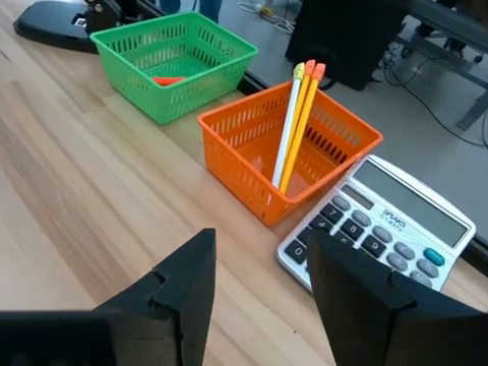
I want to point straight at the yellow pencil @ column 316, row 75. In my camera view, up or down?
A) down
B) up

B

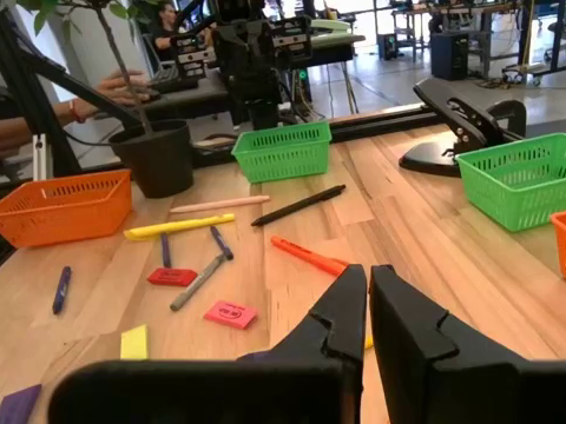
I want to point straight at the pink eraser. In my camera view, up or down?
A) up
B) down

B

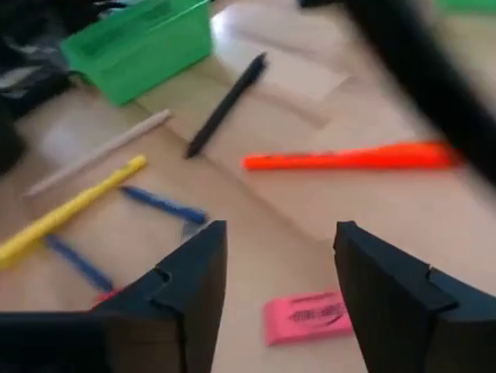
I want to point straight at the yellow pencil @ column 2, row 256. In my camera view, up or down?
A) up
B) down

B

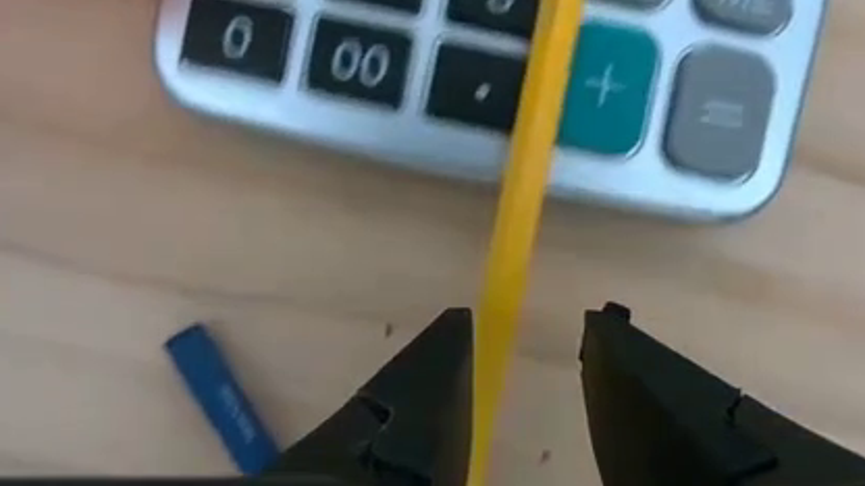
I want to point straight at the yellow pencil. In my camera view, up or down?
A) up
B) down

A

